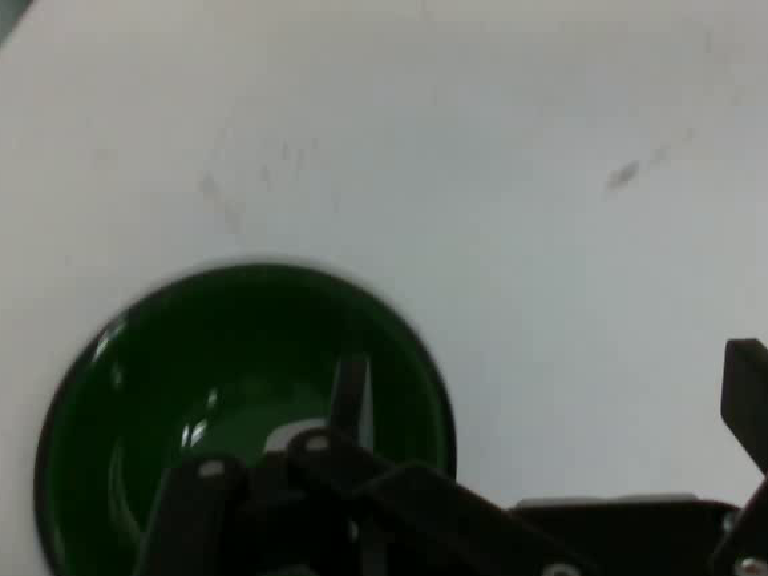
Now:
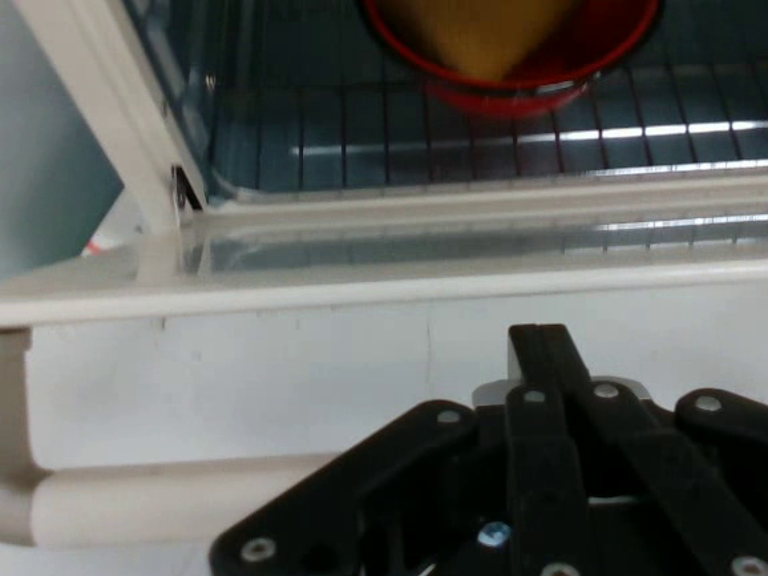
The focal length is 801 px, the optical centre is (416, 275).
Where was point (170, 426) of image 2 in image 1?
[200, 37]
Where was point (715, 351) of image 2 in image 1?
[662, 0]
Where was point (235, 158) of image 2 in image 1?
out of view
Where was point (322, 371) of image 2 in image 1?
[331, 5]
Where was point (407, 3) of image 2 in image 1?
out of view
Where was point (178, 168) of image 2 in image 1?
out of view
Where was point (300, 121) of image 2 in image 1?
out of view
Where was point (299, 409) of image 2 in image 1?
[313, 30]
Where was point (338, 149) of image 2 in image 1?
out of view
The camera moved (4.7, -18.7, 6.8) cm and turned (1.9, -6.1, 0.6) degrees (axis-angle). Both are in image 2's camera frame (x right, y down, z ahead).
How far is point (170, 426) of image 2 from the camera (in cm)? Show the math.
Same point in image 1: (200, 37)
Lens distortion: small
Without the rotation = (200, 37) rotated by (-1.9, 6.1, -0.6) degrees = (289, 72)
Disparity in y = 72 - 426 = -354 px
Pixels from centre = 72 - 275 = -203 px
Depth = (focal length * move down - pixels from centre * move ahead) / disparity = (801 * (-18.7) - (-203) * 6.8) / (-354) = (-14978.7 - (-1380.4)) / (-354) = -13598.3 / (-354) = 38.4 cm
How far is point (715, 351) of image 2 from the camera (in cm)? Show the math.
Same point in image 1: (662, 0)
Lens distortion: small
Without the rotation = (662, 0) rotated by (-1.9, 6.1, -0.6) degrees = (753, 16)
Disparity in y = 16 - 351 = -335 px
Pixels from centre = 16 - 275 = -259 px
Depth = (focal length * move down - pixels from centre * move ahead) / disparity = (801 * (-18.7) - (-259) * 6.8) / (-335) = (-14978.7 - (-1761.2)) / (-335) = -13217.5 / (-335) = 39.5 cm
